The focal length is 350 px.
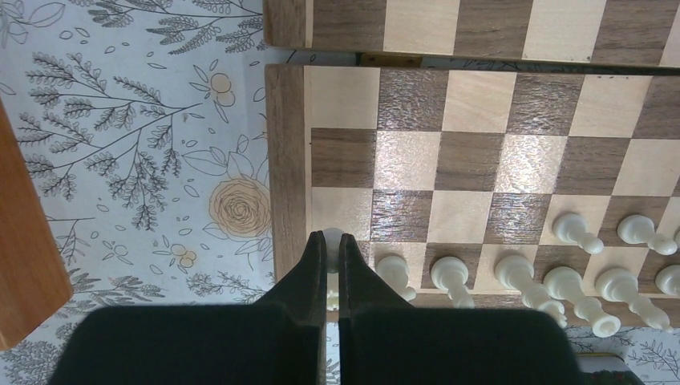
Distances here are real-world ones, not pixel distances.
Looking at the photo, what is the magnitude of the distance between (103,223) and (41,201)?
0.036m

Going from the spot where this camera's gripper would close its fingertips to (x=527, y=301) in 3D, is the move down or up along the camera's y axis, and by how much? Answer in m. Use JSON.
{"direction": "down", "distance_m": 0.033}

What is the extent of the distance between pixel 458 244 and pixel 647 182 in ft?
0.322

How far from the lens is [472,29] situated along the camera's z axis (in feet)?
0.480

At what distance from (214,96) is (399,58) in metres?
0.098

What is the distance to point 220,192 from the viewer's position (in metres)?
0.202

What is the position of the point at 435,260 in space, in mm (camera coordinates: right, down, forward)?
(52, 35, 189)

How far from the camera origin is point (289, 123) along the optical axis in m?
0.161

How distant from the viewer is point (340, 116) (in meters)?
0.160

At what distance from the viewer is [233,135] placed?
19.0 cm

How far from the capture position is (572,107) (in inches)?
6.23

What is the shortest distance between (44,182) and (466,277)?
0.247m

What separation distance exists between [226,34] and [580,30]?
0.534ft

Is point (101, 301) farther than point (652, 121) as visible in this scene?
Yes

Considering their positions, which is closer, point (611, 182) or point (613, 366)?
point (611, 182)

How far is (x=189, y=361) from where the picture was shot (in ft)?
0.097

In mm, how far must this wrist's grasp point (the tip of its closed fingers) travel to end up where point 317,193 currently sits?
34

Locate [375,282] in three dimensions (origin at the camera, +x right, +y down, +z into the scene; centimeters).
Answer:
(0.9, 2.3, 9.0)

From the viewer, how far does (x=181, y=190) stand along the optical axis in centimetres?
20.1

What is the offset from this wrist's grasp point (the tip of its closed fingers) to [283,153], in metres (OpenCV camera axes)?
(-0.026, -0.039, 0.017)

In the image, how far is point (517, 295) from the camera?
0.649 ft

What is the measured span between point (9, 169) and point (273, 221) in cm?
14.8

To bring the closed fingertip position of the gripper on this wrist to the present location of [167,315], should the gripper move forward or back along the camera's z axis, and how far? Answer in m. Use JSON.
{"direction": "back", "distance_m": 0.117}

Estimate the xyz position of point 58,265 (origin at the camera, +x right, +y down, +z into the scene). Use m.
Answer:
(-0.179, 0.044, 0.215)

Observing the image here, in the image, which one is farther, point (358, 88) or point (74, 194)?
point (74, 194)

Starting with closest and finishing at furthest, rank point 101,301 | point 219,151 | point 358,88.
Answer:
1. point 358,88
2. point 219,151
3. point 101,301

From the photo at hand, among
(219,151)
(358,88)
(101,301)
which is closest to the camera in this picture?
(358,88)
